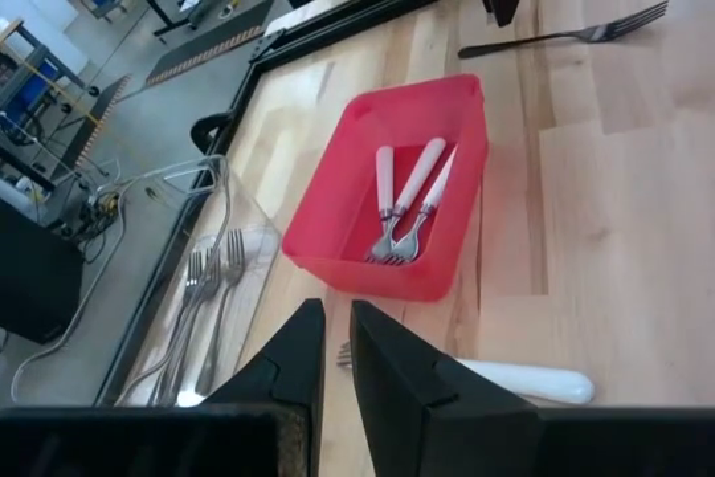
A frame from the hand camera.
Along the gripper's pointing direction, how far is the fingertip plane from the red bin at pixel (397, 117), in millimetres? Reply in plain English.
Roughly 327 mm ahead of the tips.
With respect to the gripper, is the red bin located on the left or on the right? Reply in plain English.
Right, no doubt.
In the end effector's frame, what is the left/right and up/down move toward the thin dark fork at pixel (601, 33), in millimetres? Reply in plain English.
About 259 mm right and 101 mm up.
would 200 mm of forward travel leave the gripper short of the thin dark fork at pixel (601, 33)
Yes
